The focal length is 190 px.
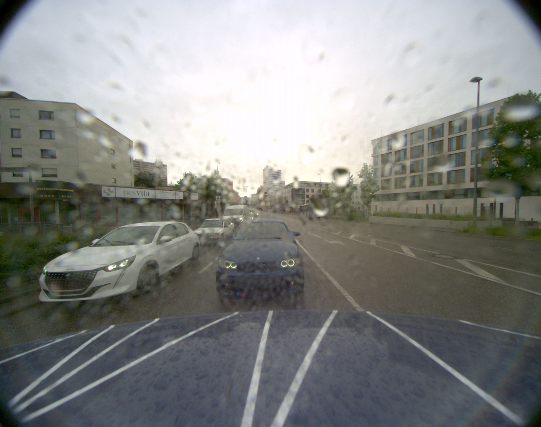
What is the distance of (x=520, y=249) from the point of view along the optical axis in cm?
761

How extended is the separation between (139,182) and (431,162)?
7523cm

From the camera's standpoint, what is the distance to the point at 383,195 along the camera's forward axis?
163ft

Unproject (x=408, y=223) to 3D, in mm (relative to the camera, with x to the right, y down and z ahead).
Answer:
(12427, 691, 17185)

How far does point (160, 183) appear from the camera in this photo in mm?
68620

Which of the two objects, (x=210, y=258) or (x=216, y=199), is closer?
(x=210, y=258)

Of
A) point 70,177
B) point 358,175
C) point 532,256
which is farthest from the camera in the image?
point 70,177

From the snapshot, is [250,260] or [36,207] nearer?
[250,260]

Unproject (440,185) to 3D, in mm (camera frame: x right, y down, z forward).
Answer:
(35052, -6290, 39354)

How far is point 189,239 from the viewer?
6.19m

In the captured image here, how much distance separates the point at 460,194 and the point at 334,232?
40.4m

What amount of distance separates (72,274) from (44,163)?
38693 mm

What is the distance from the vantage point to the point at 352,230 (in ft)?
51.5

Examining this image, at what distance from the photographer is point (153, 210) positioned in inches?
751

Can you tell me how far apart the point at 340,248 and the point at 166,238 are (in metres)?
7.02

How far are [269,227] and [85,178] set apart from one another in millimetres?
37817

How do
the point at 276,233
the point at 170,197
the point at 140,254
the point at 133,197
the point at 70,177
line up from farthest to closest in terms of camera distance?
the point at 70,177, the point at 170,197, the point at 133,197, the point at 276,233, the point at 140,254

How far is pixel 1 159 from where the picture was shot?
93.5ft

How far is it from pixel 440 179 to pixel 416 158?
6.88 m

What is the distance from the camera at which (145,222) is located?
60.5ft

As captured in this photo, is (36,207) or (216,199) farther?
(216,199)

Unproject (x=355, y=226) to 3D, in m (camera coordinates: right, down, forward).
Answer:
(8.13, 1.11, 18.48)

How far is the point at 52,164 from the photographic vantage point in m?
27.4
